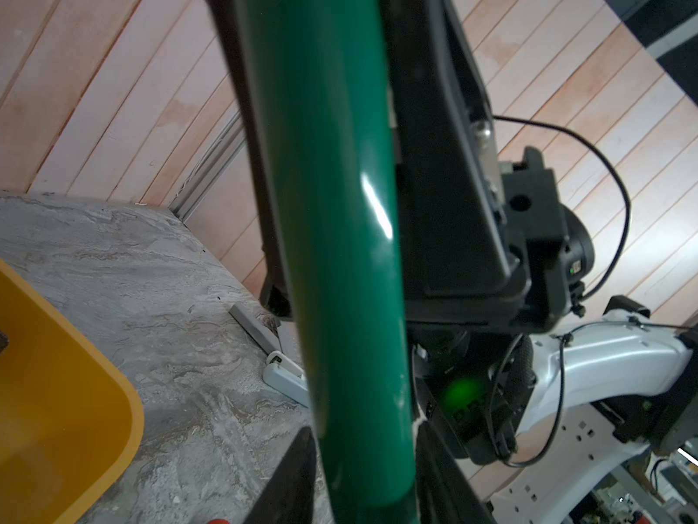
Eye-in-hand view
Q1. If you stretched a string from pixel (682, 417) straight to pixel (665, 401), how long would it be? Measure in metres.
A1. 0.015 m

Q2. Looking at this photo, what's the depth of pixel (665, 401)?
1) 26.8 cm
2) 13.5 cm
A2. 1

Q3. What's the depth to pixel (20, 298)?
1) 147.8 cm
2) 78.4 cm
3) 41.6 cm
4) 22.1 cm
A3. 4

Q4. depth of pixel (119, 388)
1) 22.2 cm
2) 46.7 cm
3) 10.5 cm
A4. 1

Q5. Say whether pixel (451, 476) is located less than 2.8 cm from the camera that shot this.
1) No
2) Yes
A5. 1

